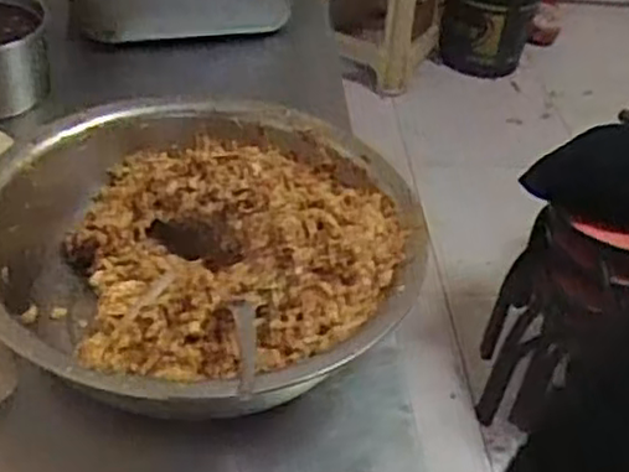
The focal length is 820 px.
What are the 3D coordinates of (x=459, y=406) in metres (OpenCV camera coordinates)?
(0.296, 0.350, 1.688)

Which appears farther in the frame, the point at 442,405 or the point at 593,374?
the point at 442,405

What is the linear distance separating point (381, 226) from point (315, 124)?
5.82 inches

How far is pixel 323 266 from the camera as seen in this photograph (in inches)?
24.84

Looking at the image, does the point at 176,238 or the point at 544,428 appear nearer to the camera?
the point at 176,238

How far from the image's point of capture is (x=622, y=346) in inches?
57.84

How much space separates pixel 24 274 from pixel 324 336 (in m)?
0.284

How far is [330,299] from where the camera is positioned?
61.0 centimetres

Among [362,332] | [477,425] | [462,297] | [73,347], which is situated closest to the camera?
[362,332]

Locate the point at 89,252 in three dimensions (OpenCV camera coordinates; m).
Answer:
(-0.198, 0.014, 0.718)

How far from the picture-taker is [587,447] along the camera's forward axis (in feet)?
4.973

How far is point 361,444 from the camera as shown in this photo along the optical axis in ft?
2.016

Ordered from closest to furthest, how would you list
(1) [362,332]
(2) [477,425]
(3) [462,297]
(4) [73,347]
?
(1) [362,332], (4) [73,347], (2) [477,425], (3) [462,297]

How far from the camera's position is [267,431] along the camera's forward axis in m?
0.624

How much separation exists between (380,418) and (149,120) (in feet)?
1.192

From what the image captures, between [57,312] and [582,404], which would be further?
[582,404]

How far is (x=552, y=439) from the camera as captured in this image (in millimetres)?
1509

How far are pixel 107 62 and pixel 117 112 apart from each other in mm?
405

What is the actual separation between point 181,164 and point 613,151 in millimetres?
1036

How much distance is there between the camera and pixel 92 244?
0.719 m

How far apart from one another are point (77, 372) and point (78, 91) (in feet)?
2.467

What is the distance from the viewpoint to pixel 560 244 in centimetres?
153.0

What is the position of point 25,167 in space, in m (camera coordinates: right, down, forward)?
(-0.253, -0.060, 0.714)
